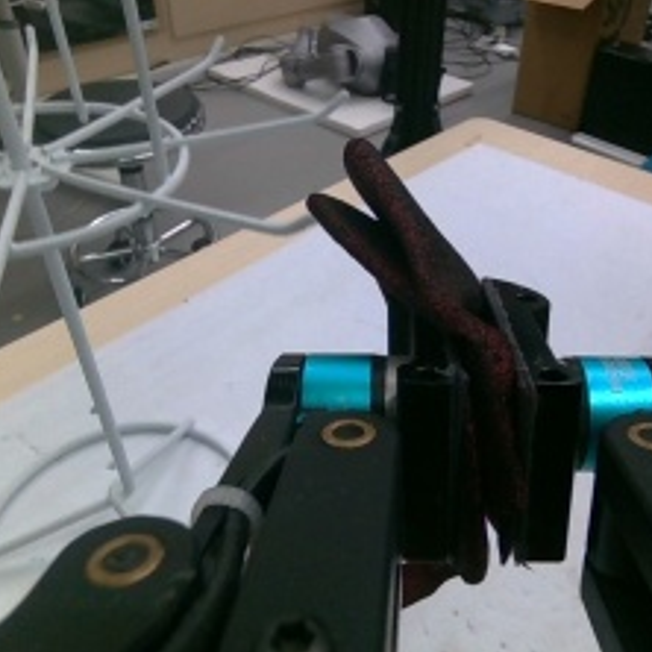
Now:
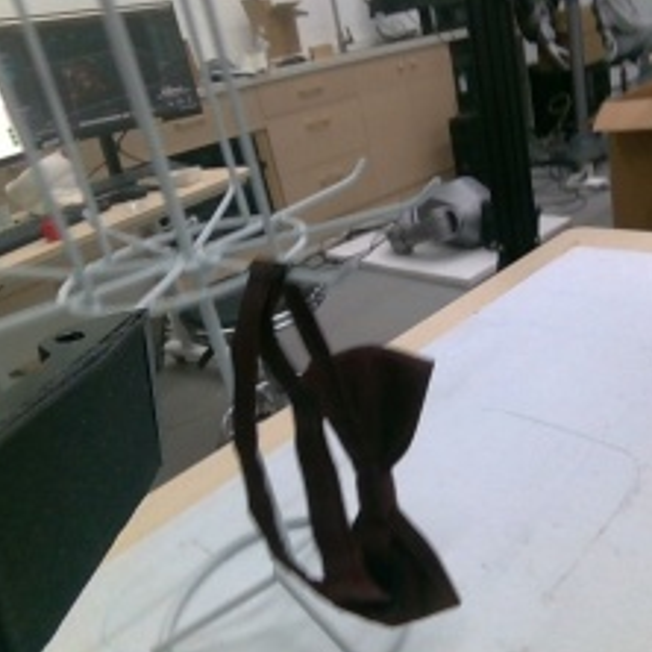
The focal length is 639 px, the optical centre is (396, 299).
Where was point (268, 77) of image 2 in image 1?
out of view
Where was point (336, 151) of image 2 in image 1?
out of view
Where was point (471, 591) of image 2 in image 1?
hidden
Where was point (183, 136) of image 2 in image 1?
out of view
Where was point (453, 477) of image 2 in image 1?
hidden
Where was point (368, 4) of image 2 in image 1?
out of view
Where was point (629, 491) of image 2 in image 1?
hidden
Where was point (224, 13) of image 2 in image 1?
out of view
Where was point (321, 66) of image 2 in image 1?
out of view
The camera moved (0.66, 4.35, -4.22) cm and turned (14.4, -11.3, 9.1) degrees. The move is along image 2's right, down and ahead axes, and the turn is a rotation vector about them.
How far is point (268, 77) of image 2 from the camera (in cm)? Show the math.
Match in image 1: out of view, so can't triangulate
Depth ≈ 279.0 cm
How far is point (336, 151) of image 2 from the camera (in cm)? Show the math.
Match in image 1: out of view, so can't triangulate
Depth ≈ 310.8 cm
